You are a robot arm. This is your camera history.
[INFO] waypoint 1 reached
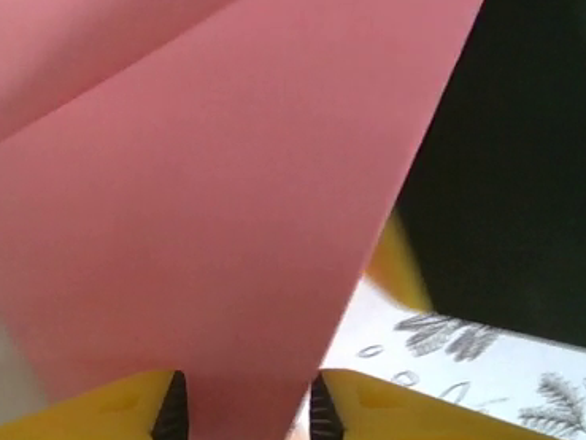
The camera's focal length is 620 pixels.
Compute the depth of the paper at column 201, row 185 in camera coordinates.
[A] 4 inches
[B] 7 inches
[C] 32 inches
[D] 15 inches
A
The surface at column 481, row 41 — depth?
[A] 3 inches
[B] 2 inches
A
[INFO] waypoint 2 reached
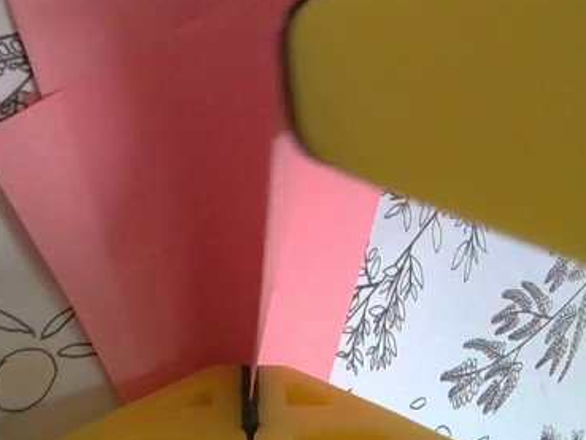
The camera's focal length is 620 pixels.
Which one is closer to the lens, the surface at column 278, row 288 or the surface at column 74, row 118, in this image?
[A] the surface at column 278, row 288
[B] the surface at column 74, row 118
B
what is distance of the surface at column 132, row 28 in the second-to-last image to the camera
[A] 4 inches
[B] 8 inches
A
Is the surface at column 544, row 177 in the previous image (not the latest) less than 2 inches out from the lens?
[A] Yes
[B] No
B
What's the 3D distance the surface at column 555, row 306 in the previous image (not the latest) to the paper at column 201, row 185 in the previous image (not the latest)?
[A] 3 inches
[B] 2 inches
B
